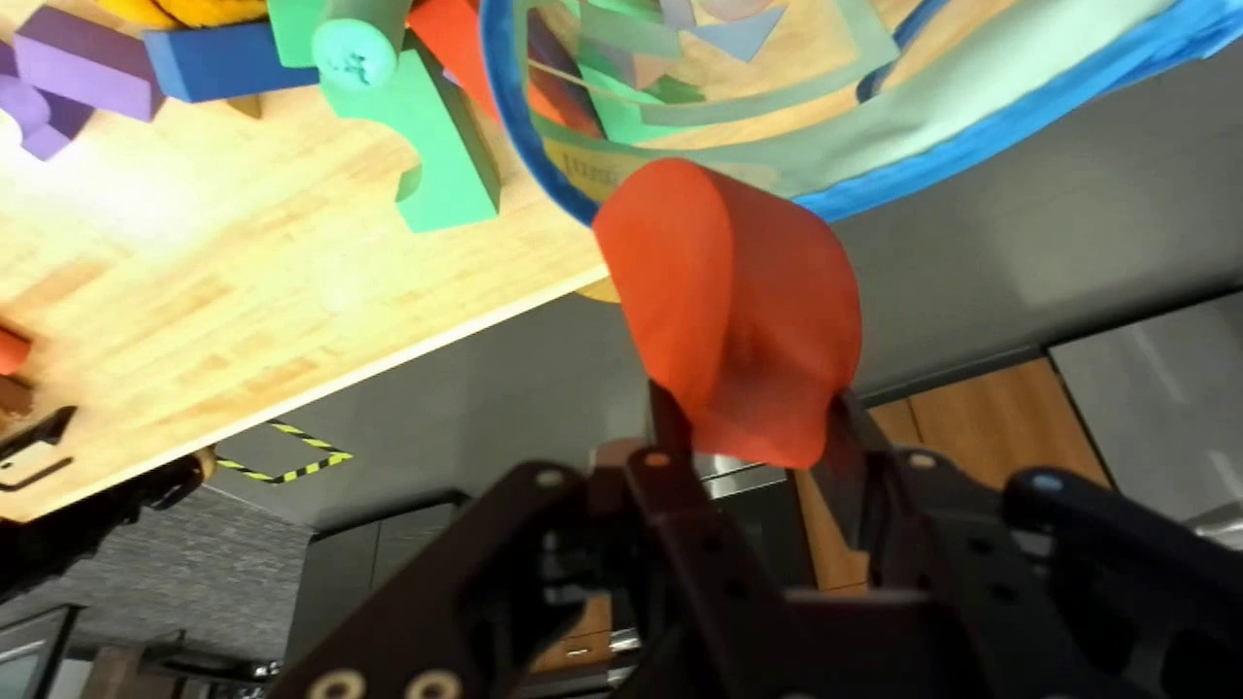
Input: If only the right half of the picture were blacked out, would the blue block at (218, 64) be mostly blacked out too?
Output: No
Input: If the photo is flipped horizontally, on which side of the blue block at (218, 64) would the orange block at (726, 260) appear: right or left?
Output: Left
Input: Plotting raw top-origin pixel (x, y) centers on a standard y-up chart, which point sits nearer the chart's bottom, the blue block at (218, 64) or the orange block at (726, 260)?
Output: The blue block
